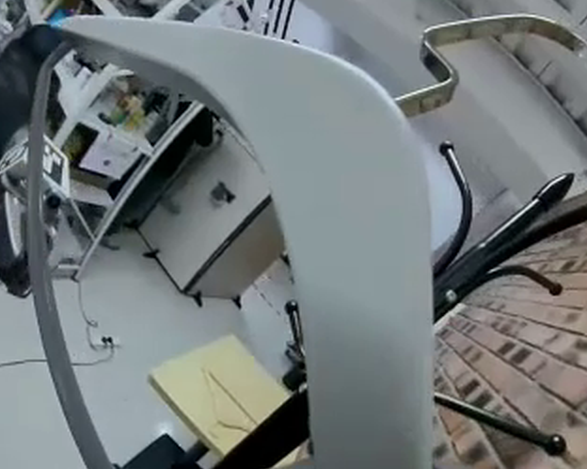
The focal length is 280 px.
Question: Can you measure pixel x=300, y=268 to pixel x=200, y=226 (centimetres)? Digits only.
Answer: 297.6

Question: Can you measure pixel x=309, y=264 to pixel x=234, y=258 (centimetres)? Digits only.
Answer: 299.9

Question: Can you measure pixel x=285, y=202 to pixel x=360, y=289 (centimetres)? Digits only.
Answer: 2.8

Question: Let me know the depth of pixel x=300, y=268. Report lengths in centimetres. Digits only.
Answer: 6.8

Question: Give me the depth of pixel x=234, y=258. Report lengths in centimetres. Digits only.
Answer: 299.7

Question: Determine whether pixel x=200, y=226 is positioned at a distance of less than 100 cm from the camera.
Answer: No

